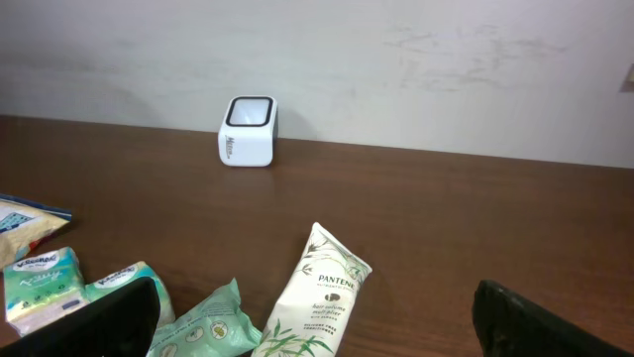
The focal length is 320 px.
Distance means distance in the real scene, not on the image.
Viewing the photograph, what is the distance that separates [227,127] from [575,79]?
0.565 meters

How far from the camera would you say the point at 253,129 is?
0.527 metres

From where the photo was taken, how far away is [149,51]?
0.637m

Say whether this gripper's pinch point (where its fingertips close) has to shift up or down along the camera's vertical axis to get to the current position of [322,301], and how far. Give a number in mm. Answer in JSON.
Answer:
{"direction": "down", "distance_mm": 66}

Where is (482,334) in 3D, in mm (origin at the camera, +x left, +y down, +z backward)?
(-47, 44, -90)

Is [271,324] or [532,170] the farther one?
[532,170]

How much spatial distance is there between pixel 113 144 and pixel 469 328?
0.674 m

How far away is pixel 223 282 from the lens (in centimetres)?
32.5

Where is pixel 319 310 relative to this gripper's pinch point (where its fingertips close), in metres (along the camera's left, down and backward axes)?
(-0.004, 0.070, -0.156)

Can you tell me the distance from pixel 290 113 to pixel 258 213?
0.271m

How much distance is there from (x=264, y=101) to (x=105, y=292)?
399 mm

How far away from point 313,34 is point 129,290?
1.815ft

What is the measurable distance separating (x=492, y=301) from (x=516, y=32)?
55.1cm

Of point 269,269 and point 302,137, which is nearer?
point 269,269

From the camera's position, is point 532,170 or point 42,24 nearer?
point 532,170

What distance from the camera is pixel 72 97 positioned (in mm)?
731

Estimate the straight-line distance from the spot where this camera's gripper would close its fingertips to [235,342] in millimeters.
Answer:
177

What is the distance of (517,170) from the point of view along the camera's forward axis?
1.783ft

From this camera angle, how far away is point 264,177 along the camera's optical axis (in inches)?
20.54

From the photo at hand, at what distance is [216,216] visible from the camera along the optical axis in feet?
1.394

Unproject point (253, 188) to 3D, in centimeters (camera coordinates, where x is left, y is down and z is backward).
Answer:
(9.2, 1.8, -48.7)

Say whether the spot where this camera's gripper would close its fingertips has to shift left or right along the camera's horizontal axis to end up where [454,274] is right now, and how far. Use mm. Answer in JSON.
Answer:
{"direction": "right", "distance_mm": 147}

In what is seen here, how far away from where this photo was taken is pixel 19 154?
59.7 cm

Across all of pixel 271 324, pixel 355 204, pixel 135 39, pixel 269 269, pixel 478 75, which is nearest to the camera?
pixel 271 324

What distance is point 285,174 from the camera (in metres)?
0.529

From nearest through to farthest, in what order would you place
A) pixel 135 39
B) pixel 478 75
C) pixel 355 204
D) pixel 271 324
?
1. pixel 271 324
2. pixel 355 204
3. pixel 478 75
4. pixel 135 39

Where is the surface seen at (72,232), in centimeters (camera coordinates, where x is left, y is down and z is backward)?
(29.9, 6.9, -39.5)
